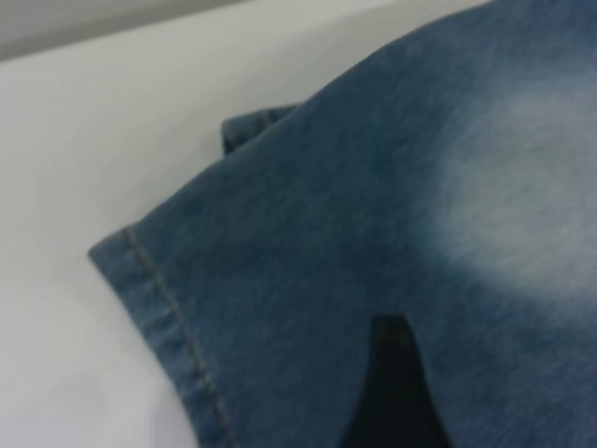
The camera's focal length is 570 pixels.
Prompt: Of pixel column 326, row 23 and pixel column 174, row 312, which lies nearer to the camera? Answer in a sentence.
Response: Between pixel column 326, row 23 and pixel column 174, row 312, the one that comes first in depth is pixel column 174, row 312.

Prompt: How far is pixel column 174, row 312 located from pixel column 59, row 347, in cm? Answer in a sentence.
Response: The actual distance between pixel column 174, row 312 and pixel column 59, row 347 is close to 5.3 cm.

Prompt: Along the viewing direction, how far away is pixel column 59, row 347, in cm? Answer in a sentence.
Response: The photo places pixel column 59, row 347 at a depth of 24.0 cm.

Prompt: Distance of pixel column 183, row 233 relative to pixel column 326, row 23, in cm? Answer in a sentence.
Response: Measured point to point, pixel column 326, row 23 and pixel column 183, row 233 are 13.2 cm apart.

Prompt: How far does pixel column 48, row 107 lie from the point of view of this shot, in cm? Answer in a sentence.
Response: In camera coordinates, pixel column 48, row 107 has a depth of 26.4 cm.

